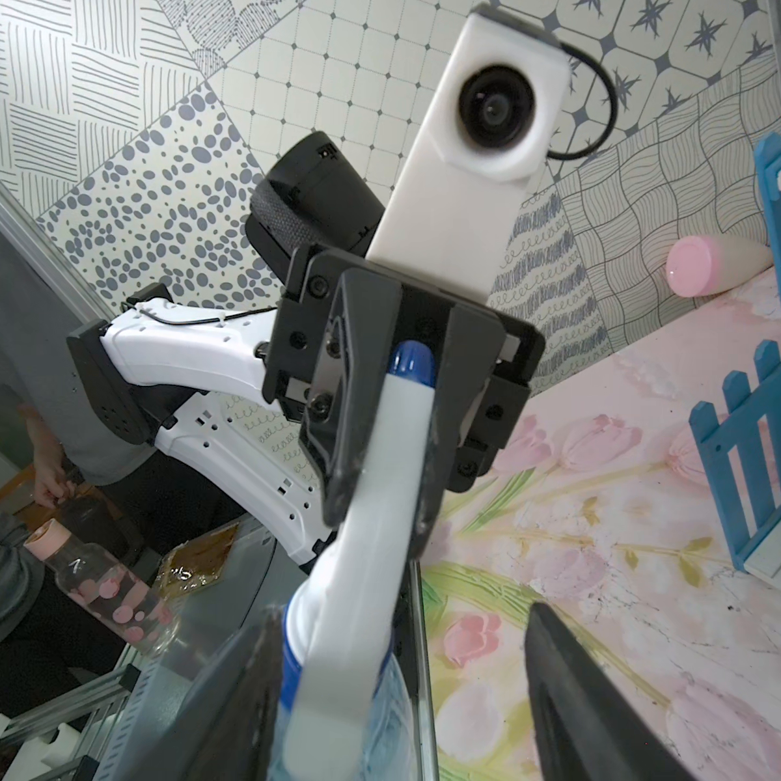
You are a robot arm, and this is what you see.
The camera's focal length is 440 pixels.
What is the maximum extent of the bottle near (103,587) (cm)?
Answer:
approximately 26.9 cm
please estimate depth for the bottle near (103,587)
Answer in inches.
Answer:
approximately 26.8 in
